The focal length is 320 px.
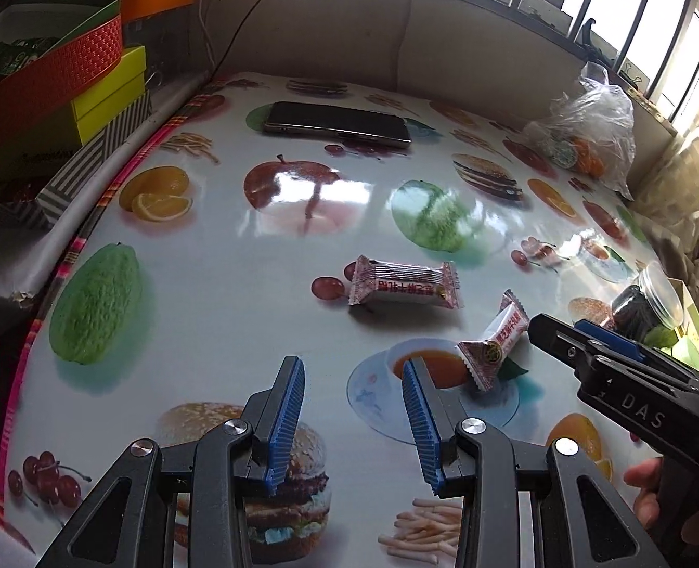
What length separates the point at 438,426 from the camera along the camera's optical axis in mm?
77

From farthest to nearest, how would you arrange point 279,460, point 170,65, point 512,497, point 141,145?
point 170,65 > point 141,145 > point 279,460 > point 512,497

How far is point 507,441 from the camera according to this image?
0.068m

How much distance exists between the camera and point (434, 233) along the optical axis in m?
0.249

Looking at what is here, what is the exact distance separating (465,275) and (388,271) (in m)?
0.071

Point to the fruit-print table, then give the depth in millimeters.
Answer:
(249, 269), 197 millimeters

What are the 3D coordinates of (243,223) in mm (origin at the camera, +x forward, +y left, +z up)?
(219, 76, 44)

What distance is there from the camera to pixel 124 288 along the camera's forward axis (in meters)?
0.169

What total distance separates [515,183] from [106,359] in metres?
0.430

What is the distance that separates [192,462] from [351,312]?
13.6cm

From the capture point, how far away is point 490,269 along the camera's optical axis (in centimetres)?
23.9

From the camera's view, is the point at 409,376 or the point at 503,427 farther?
the point at 503,427

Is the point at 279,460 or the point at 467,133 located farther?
the point at 467,133

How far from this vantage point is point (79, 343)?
0.141 meters

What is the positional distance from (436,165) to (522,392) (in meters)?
0.244

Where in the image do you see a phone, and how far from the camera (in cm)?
[337,124], 32.1 cm

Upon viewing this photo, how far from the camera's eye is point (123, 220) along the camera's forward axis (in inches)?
7.87

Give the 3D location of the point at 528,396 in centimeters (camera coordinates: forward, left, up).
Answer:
(17.7, -11.7, -7.4)

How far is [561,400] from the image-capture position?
0.178 m
